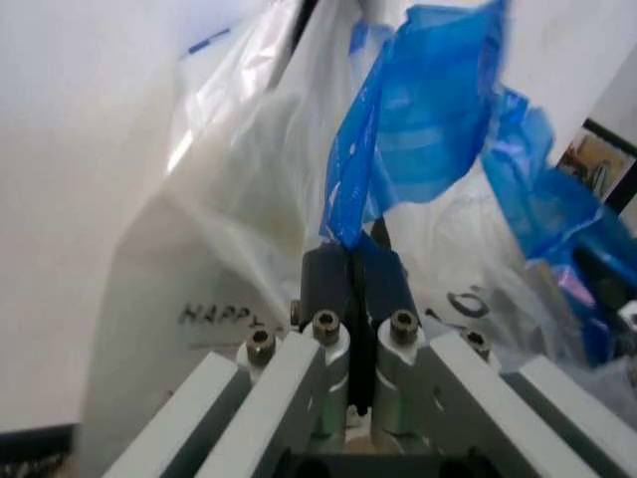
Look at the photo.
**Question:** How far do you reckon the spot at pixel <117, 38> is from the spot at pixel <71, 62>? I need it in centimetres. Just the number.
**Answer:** 4.0

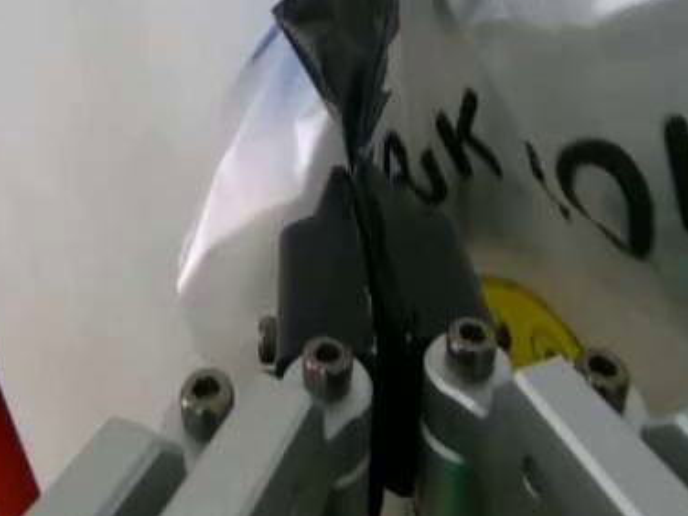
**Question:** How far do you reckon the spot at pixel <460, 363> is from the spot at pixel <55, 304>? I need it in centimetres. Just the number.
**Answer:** 60.1

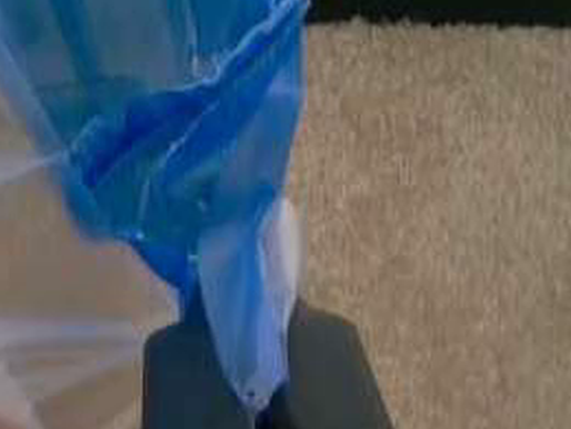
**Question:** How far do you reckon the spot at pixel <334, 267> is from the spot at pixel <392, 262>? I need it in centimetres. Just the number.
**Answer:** 3.2

